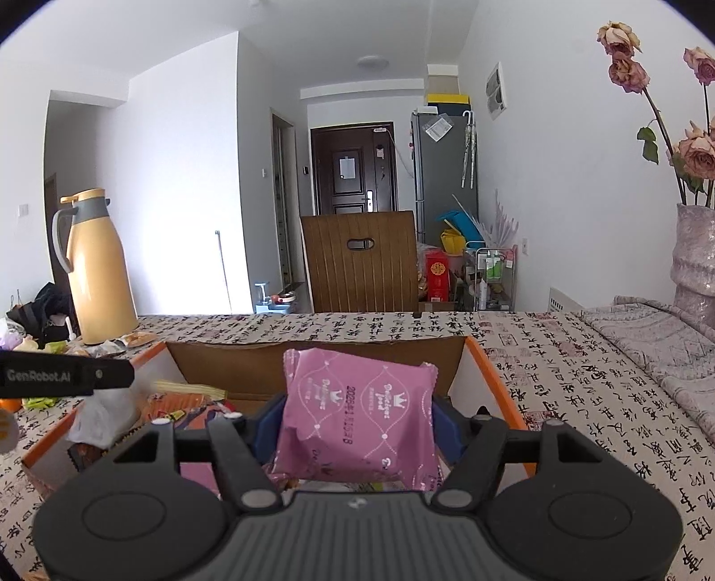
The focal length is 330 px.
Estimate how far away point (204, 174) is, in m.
2.422
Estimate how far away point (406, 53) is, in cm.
270.7
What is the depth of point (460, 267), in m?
2.193
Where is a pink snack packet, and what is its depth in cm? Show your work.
Position in the image: (358, 420)
Opposite edges: (355, 483), (365, 357)
Size in the image = sqrt((365 - 355)**2 + (483 - 357)**2) = 126 px
Real size ~ 5.1 cm
Depth = focal length * real size / size in the image = 330 * 5.1 / 126 = 13.4 cm
